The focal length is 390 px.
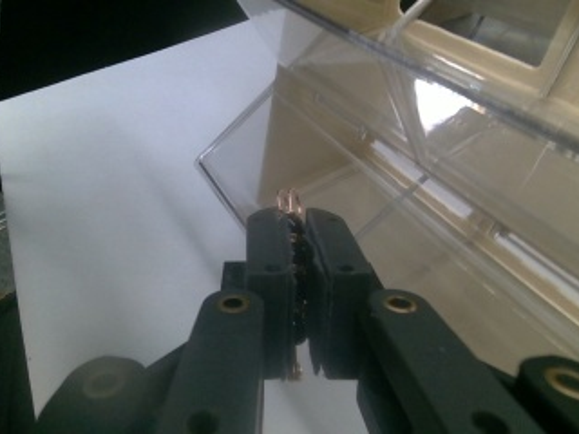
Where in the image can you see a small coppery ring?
[292,199]

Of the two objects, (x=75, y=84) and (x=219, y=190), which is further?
(x=75, y=84)

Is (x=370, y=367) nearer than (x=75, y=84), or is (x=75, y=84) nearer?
(x=370, y=367)

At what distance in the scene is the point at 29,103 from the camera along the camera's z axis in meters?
0.491

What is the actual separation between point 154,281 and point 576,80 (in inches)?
11.59

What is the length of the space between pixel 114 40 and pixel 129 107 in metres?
0.783

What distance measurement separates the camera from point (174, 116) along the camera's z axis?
456 mm

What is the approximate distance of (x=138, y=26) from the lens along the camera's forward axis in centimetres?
109.5

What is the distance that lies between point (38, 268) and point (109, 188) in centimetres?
10.1

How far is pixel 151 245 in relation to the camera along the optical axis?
13.04 inches

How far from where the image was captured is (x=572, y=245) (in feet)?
0.527

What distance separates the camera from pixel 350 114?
23.3 centimetres

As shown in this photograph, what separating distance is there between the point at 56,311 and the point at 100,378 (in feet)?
0.947

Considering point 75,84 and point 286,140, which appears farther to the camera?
point 75,84

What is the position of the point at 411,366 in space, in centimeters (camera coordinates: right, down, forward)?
(1.6, 2.0, 5.4)

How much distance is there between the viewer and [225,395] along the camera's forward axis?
4.8cm

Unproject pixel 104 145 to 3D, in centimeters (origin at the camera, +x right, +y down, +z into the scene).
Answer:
(-20.9, -8.0, 42.5)

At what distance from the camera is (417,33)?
0.902 feet
